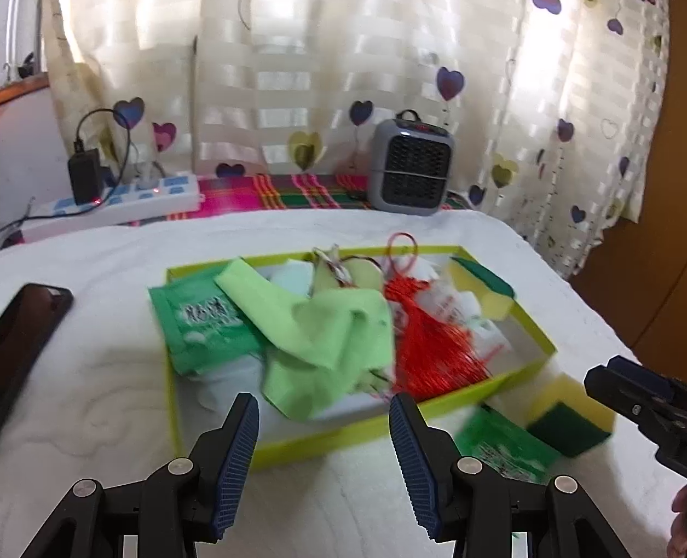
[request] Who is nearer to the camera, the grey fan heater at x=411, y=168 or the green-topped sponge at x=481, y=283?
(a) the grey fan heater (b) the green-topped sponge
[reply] (b) the green-topped sponge
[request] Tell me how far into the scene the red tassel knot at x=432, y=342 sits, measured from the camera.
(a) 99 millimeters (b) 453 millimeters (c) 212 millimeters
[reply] (c) 212 millimeters
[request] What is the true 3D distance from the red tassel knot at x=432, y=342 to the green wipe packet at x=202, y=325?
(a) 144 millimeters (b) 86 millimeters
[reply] (a) 144 millimeters
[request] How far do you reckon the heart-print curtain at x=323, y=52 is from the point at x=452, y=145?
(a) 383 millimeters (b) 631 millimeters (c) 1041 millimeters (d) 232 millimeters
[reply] (d) 232 millimeters
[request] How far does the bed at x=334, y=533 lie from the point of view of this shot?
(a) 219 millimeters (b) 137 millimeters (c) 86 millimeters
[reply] (b) 137 millimeters
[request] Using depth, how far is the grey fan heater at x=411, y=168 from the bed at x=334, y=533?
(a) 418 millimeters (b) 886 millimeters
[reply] (a) 418 millimeters
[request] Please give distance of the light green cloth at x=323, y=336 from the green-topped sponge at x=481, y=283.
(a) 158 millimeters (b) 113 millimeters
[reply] (a) 158 millimeters
